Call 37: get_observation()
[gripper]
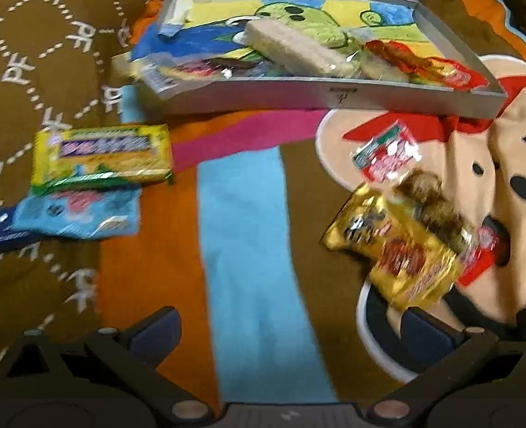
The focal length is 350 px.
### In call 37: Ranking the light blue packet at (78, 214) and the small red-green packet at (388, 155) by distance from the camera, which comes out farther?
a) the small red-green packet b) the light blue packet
a

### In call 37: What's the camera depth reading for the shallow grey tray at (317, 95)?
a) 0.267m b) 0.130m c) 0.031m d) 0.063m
a

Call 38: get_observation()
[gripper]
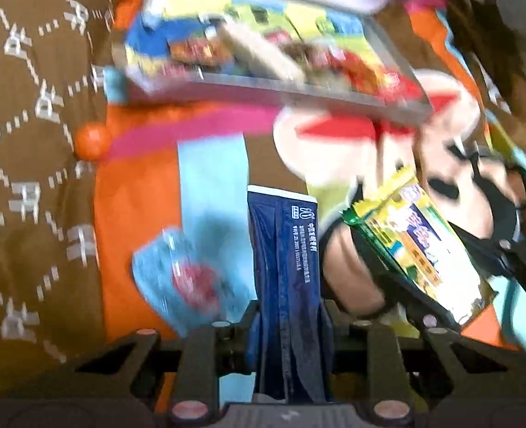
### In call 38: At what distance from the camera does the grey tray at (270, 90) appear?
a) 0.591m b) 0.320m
b

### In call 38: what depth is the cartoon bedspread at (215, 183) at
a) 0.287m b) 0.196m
a

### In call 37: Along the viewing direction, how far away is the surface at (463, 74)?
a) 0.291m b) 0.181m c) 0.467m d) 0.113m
a

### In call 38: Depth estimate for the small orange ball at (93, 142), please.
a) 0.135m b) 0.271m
b

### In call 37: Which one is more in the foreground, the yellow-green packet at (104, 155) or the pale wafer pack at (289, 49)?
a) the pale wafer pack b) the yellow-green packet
b

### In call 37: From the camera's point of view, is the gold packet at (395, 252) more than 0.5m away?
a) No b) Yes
a

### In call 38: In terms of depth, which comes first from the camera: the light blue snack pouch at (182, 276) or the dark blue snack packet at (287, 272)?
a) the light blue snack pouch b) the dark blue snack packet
b

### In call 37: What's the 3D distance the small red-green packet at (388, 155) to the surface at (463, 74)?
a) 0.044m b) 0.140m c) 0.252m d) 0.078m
b

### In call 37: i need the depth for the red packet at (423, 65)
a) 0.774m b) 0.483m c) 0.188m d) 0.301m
d

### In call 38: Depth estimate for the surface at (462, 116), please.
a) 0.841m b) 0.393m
b

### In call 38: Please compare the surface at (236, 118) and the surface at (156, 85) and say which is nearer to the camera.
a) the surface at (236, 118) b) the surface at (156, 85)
b

